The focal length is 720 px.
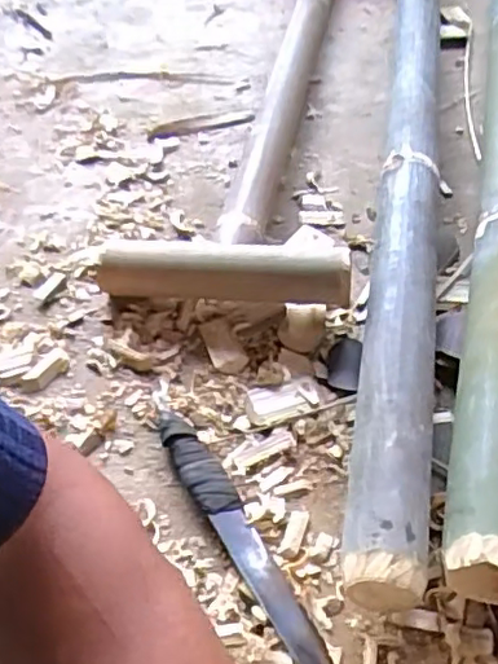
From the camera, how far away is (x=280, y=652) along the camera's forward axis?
0.513m

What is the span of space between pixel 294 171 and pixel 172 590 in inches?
26.47

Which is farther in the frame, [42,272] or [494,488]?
[42,272]

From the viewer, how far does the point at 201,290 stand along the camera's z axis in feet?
2.322

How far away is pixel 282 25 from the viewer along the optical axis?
1076 mm

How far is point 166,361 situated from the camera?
68.4 centimetres

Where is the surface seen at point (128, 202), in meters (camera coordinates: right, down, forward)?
(-0.136, -0.146, 0.824)

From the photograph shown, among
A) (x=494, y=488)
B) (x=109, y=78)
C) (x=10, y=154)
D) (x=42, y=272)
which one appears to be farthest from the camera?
(x=109, y=78)

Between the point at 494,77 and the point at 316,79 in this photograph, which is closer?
the point at 494,77

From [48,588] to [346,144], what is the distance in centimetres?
76.0

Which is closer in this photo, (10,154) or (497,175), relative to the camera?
(497,175)

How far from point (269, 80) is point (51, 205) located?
0.355 m

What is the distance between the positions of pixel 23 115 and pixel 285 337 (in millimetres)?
478

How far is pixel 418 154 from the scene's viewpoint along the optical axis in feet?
2.563

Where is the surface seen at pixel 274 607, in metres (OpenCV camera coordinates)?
(0.019, 0.206, 0.535)

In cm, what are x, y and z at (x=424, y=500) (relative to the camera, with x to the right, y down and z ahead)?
(12.9, 12.3, 52.1)

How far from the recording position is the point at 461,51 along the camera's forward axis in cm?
105.8

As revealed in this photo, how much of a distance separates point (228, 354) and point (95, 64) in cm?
53.1

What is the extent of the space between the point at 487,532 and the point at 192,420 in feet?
0.883

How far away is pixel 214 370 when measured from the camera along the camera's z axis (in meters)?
0.680

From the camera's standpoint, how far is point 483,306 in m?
0.657

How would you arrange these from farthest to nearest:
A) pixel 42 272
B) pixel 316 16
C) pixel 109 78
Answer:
pixel 316 16
pixel 109 78
pixel 42 272

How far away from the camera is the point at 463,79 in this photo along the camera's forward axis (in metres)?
1.023
